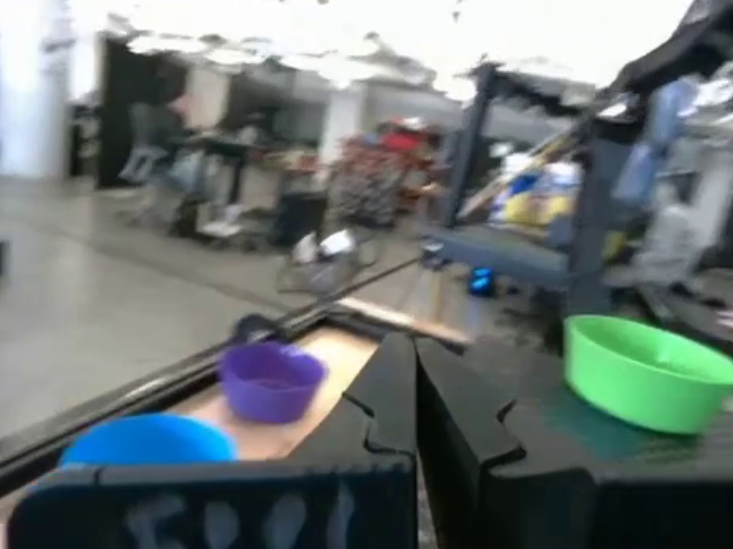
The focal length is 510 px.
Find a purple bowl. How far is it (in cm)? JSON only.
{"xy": [266, 393], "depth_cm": 45.8}
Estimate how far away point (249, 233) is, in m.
3.796
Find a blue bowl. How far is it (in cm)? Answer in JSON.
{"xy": [162, 439], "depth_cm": 40.4}
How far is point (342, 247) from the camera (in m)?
3.291
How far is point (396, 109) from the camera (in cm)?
390.1
